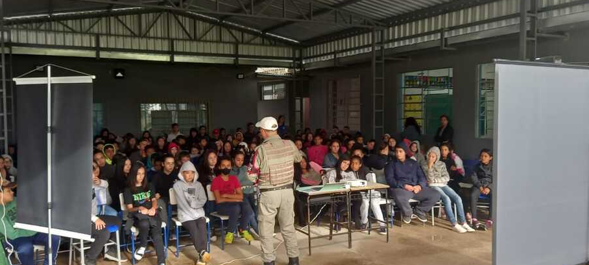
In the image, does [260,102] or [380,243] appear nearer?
[380,243]

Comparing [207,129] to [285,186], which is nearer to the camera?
[285,186]

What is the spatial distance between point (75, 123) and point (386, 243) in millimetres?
3983

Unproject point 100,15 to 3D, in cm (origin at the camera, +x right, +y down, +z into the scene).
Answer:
(-526, -316, 1238)

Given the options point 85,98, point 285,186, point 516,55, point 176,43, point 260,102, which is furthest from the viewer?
point 260,102

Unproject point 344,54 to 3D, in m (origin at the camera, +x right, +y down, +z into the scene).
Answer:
(1.49, -2.32, 13.56)

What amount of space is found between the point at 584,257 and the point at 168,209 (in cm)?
433

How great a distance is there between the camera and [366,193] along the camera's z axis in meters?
6.43

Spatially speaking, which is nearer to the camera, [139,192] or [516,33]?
[139,192]

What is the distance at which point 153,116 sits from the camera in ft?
45.4

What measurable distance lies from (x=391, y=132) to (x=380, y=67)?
5.85 ft

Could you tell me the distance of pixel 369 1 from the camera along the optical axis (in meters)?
10.3

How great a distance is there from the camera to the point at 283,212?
469 cm

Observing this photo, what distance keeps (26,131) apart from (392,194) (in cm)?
482

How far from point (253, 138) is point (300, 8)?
11.4ft

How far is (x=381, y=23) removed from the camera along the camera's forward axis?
38.0ft

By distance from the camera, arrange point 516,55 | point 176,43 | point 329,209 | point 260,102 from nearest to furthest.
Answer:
point 329,209 < point 516,55 < point 176,43 < point 260,102

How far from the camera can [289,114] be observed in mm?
16125

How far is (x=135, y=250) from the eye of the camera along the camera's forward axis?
5.23 m

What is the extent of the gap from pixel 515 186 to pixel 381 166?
429 cm

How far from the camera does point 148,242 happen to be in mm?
5604

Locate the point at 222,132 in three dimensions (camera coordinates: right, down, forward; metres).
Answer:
(-2.02, 0.00, 12.87)

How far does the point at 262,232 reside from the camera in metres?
4.62
